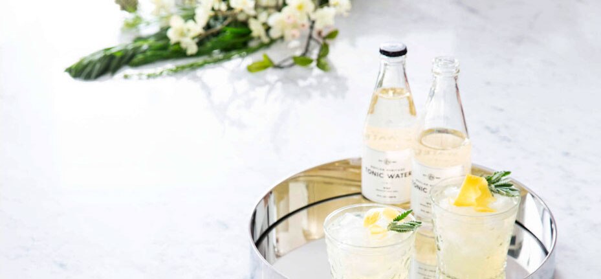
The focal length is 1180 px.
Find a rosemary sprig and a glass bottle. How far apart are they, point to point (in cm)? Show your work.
Rosemary sprig: at (501, 184), depth ≈ 110.6 cm
Glass bottle: at (439, 138), depth ≈ 120.9 cm
Offset in the image plane ≈ 6.3 cm
Depth offset = 120.9 − 110.6 = 10.3 cm
Distance = √(offset in the image plane² + depth offset²) = √(6.3² + 10.3²) = 12.1 cm
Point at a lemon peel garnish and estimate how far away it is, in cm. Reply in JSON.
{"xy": [475, 194], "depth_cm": 108.9}
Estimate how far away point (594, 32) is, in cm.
179.1
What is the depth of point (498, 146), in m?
1.462
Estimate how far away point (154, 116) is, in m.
1.615
